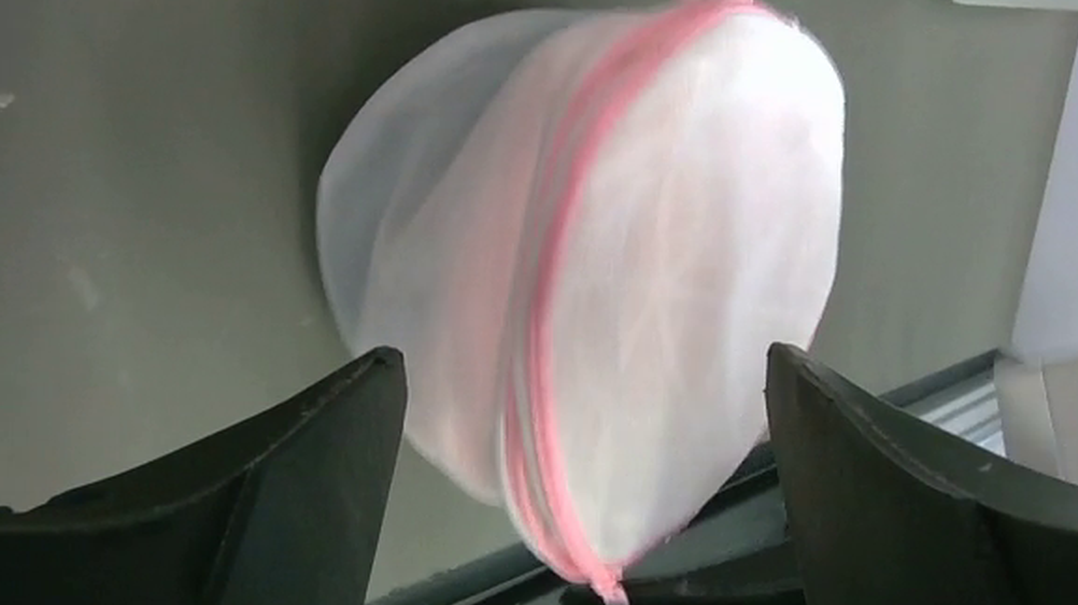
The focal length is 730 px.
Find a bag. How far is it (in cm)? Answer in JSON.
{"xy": [581, 206], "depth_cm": 17.6}
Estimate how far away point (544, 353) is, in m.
0.182
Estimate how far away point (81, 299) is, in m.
0.237
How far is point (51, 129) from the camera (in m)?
0.221
